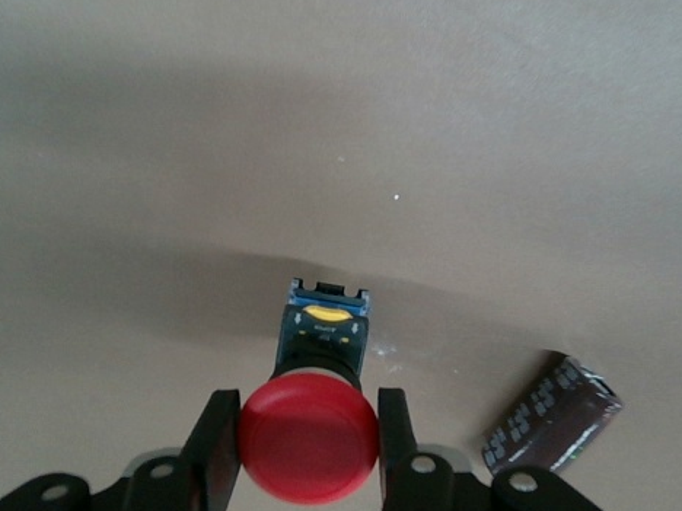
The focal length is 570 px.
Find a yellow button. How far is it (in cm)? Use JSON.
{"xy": [321, 312], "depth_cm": 18.4}
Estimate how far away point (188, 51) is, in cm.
22.2
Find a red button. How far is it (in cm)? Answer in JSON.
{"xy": [308, 428], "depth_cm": 14.4}
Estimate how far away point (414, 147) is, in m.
0.233
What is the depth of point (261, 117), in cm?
22.8
